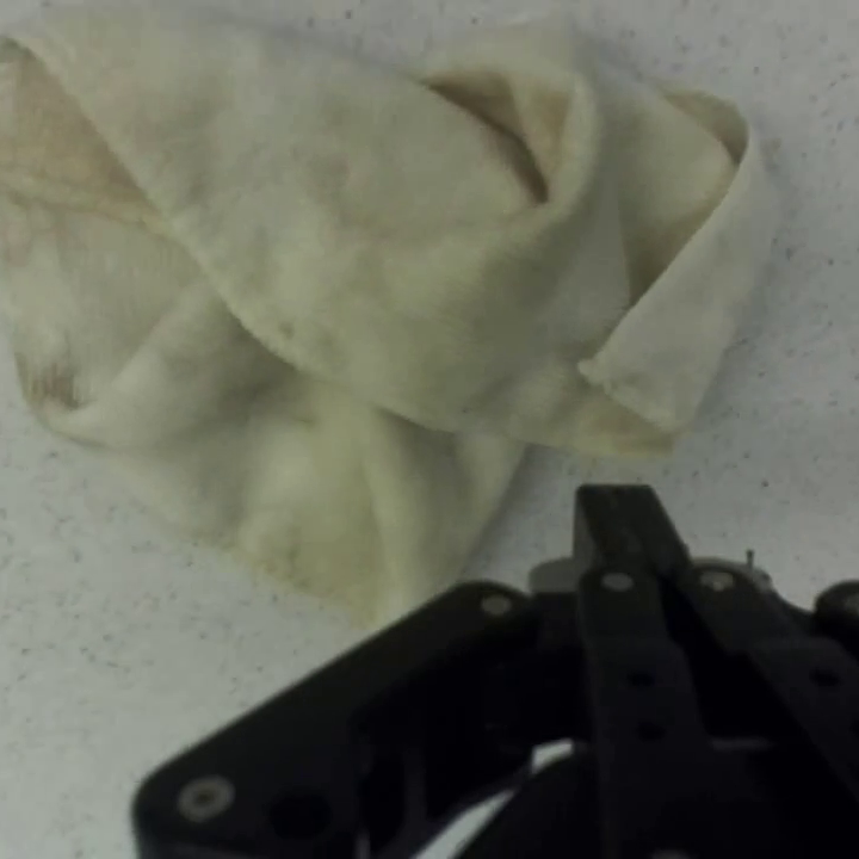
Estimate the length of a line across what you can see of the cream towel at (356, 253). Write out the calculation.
Actual size: about 15.1 cm
Opposite edges: (342, 604), (365, 60)
Size in the image = sqrt((365 - 342)^2 + (604 - 60)^2) = 544 px
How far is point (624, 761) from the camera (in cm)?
8.4
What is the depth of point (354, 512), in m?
0.25
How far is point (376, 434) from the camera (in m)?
0.24
